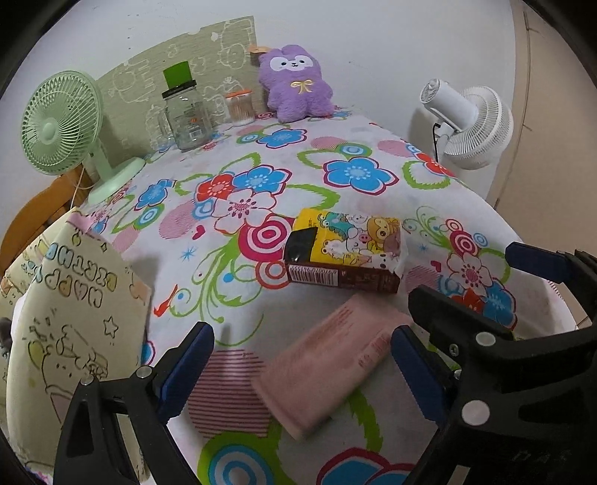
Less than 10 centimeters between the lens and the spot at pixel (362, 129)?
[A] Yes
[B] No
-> B
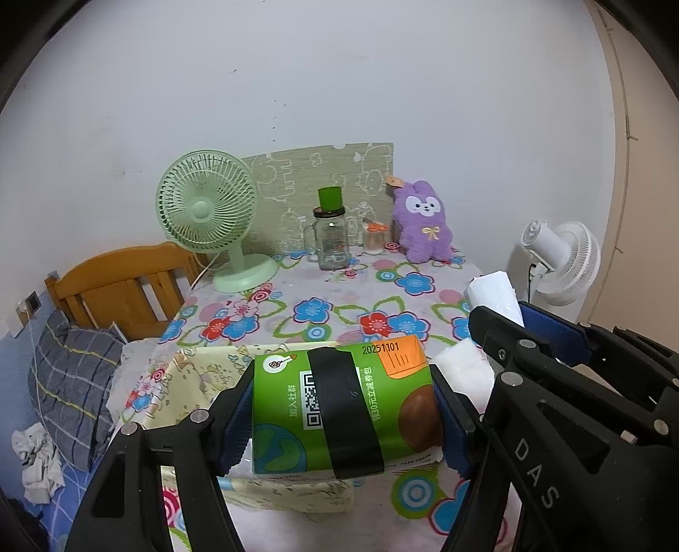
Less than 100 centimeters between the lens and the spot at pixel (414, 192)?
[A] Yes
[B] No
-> A
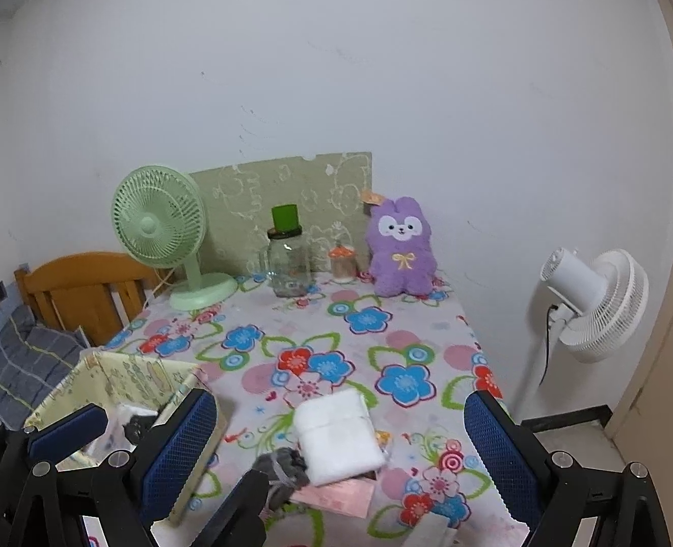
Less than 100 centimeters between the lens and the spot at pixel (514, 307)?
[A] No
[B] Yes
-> B
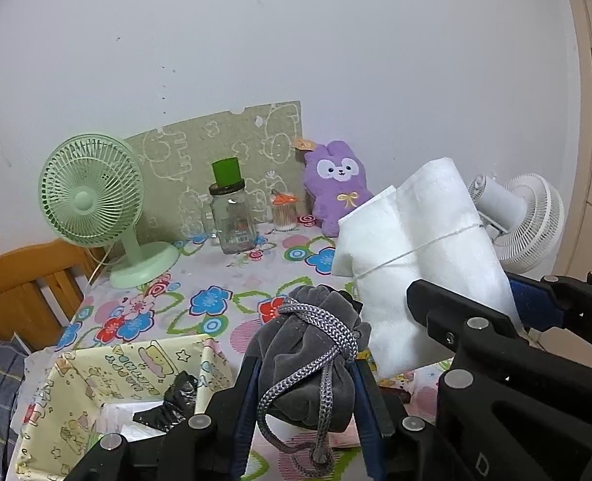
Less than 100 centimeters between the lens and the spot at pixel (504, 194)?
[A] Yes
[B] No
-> A
